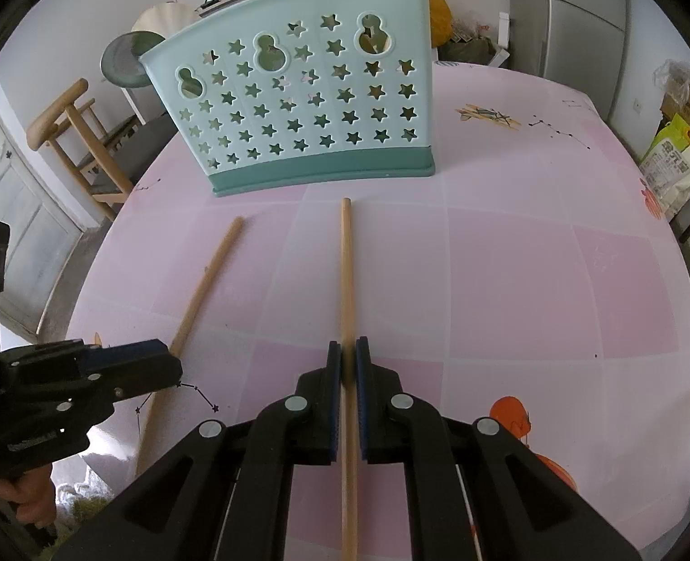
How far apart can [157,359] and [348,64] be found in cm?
18.7

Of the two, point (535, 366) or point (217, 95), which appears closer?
point (535, 366)

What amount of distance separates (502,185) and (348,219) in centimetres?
11.6

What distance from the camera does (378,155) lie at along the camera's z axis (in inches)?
7.01

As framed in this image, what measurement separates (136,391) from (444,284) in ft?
0.55

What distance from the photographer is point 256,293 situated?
0.520 ft

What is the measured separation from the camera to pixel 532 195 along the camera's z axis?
0.529ft

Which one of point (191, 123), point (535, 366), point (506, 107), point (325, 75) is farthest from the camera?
point (506, 107)

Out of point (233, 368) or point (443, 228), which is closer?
point (233, 368)

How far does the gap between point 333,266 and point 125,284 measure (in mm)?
188

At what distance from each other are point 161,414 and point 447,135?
30.1cm

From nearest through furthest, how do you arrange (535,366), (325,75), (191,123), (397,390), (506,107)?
(397,390) → (535,366) → (325,75) → (191,123) → (506,107)

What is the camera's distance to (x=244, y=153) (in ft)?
0.60

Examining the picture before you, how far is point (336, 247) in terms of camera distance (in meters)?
0.17

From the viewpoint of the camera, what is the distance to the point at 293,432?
0.07 metres

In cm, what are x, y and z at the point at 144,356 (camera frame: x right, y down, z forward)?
(-10.0, 3.7, 10.9)

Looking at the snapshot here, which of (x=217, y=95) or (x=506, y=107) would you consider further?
(x=506, y=107)

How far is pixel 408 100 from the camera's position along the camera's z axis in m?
0.14

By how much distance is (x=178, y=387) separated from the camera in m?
0.13

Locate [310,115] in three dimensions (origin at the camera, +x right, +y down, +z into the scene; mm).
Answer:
(-22, -105, 154)

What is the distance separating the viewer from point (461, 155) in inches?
7.61

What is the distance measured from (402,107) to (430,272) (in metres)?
0.10

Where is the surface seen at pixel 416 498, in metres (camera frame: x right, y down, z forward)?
(0.015, 0.047, 0.046)
